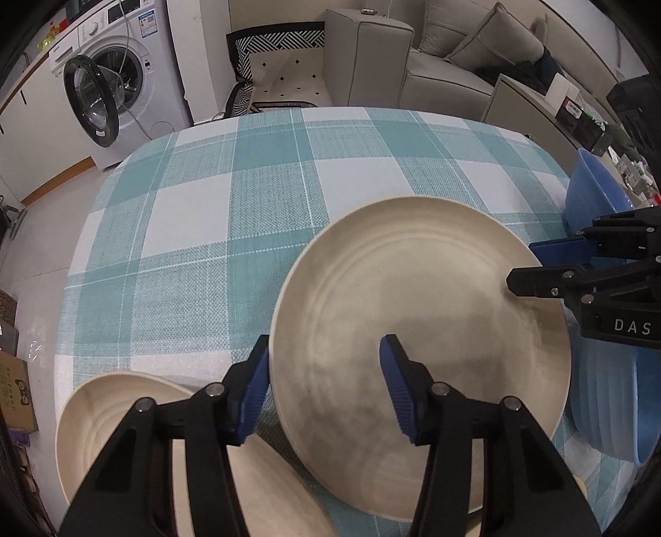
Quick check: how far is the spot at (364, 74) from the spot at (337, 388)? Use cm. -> 87.3
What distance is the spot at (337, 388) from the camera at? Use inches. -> 4.9
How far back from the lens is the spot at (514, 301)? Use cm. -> 14.6
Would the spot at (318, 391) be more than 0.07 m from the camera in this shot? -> Yes.
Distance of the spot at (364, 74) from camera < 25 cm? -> No.
